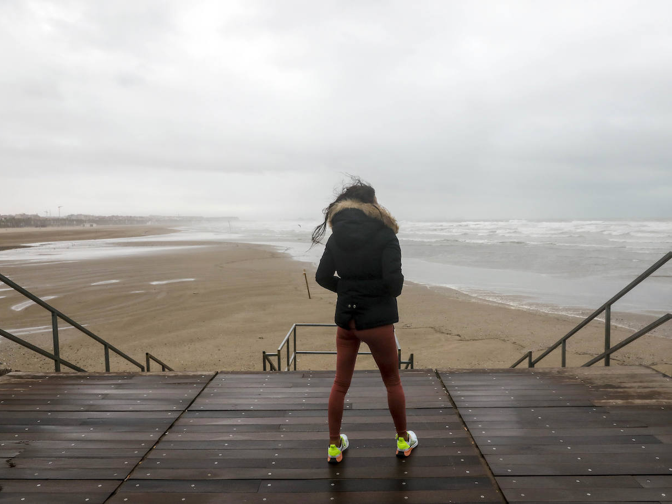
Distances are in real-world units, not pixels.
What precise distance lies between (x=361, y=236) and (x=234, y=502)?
5.72 feet

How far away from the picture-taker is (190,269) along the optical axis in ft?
67.3

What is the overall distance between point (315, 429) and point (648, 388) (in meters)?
3.23

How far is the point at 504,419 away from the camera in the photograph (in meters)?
3.47

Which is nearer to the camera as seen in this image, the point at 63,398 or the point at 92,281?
the point at 63,398

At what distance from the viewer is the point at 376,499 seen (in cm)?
251

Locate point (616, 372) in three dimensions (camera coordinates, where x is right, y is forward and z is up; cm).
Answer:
(299, 444, -129)

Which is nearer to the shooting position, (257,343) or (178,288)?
(257,343)

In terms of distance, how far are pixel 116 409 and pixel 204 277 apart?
14959 millimetres

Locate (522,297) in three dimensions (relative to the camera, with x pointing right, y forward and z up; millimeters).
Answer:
(6369, 14301, -1574)

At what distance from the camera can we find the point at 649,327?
14.1 ft

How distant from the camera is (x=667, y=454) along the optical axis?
9.42 feet

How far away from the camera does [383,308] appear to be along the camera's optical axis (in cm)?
266

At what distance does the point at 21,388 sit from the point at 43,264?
2108cm

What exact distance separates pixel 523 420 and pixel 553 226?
6111cm

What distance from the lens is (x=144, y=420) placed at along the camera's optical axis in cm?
360

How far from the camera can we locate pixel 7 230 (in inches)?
2791

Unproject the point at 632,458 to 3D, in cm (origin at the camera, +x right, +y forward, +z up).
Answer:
(203, 284, -141)

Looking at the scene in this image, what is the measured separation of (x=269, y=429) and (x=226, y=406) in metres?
0.63

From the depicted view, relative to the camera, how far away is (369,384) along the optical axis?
14.0 ft

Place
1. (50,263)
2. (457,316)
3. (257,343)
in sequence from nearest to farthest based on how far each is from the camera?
(257,343) → (457,316) → (50,263)

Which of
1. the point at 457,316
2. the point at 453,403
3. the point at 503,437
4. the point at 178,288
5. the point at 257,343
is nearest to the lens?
the point at 503,437

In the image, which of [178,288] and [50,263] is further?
[50,263]
